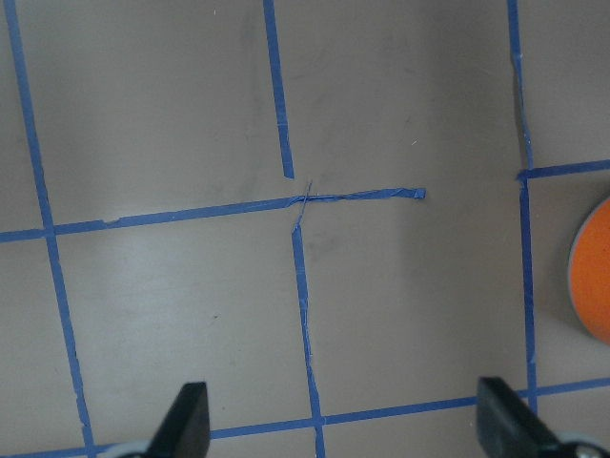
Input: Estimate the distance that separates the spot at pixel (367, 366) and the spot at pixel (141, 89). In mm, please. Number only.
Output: 363
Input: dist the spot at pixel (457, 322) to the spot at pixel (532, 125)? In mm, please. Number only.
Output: 216
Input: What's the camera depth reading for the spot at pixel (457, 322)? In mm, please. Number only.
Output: 471
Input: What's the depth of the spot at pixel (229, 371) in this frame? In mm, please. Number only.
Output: 468
